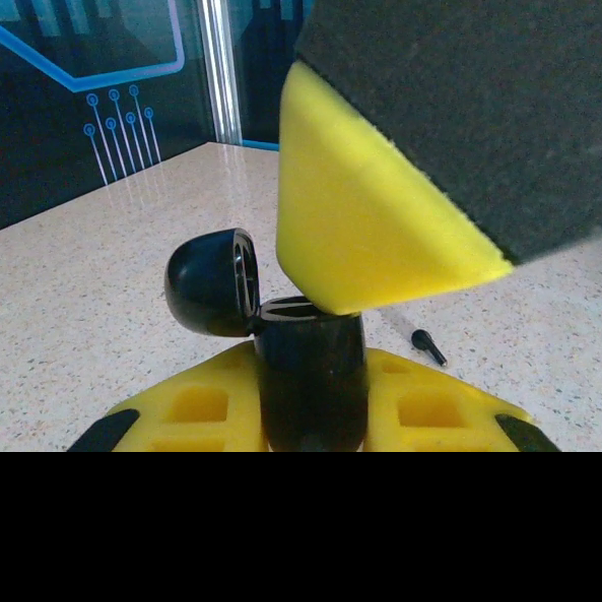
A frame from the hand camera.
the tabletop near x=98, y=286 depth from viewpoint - 38.3 cm
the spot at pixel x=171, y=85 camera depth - 68.9 cm
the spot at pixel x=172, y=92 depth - 69.5 cm
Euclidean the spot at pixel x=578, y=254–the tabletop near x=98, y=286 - 47.7 cm
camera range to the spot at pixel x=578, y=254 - 39.0 cm
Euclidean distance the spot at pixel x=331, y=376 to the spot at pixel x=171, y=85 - 72.0 cm
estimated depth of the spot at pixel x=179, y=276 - 6.8 cm
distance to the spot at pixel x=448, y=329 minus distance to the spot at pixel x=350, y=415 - 24.7 cm
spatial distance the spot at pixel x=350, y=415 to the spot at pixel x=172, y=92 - 72.3 cm
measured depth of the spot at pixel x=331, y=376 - 6.2 cm
